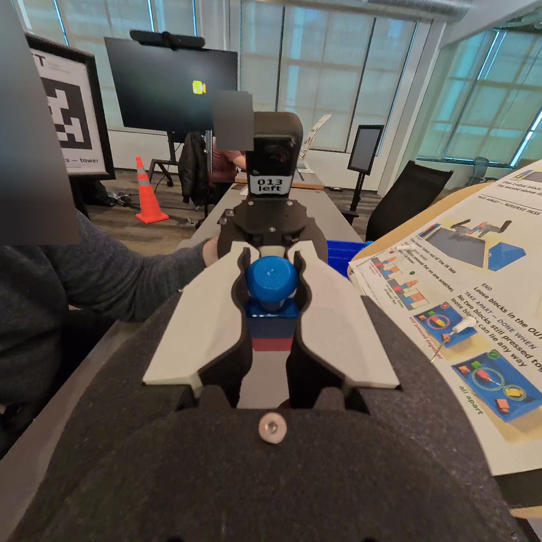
Prompt: Say whether the surface at [42, 267] is located less than 64 cm from the camera that shot this. (Y/N)
Response: Y

Prompt: Depth of the surface at [448, 312] from the viewer (cm)?
Response: From the lens, the surface at [448, 312] is about 23.5 cm away.

Prompt: Estimate how far the surface at [42, 267] lies from the surface at [95, 124] in the physical scene. Give it in cm.
Response: The real-world distance between the surface at [95, 124] and the surface at [42, 267] is approximately 58.9 cm.

